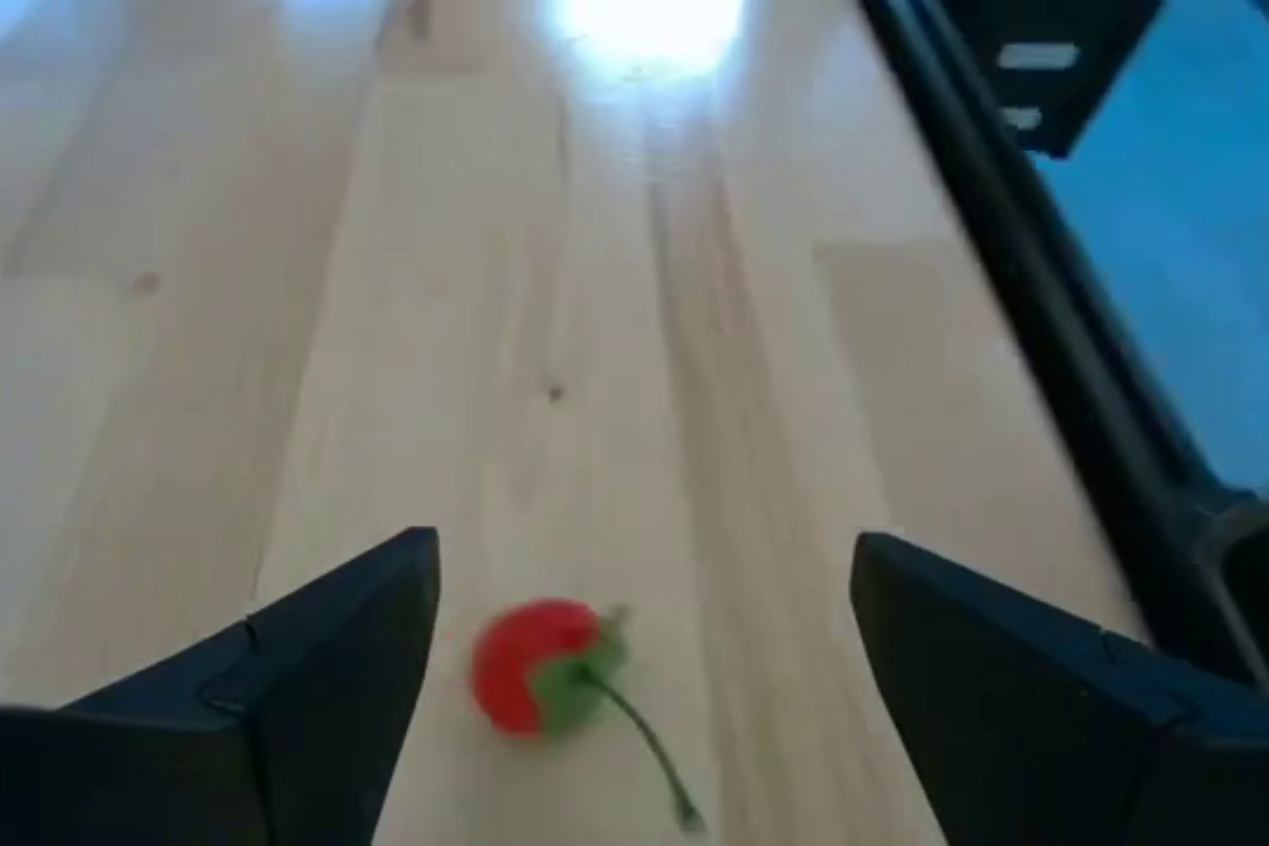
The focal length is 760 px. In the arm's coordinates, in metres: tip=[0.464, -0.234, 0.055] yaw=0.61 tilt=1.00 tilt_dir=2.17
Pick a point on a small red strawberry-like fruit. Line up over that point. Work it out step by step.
Small red strawberry-like fruit: pixel (525, 666)
Spot straight below the gripper: (619, 680)
Offset right in the picture ≈ -0.018 m
Offset up in the picture ≈ 0.000 m
Picture right, in the arm's axes = (cos(yaw), sin(yaw)) = (cos(0.61), sin(0.61)) = (0.820, 0.573)
Picture up, in the arm's axes = (-sin(yaw), cos(yaw)) = (-0.573, 0.820)
Move = offset right * picture right + offset up * picture up = -0.018 * (0.820, 0.573) + 0.000 * (-0.573, 0.820) = (-0.015, -0.010) m
Target = tip + move = (0.464, -0.234) + (-0.015, -0.010) = (0.449, -0.244) m
Length of the move = sqrt((-0.015)^2 + (-0.010)^2) = 0.018 m
Lined up before moving (within 0.02 m)? 0.018 < 0.02, so yes
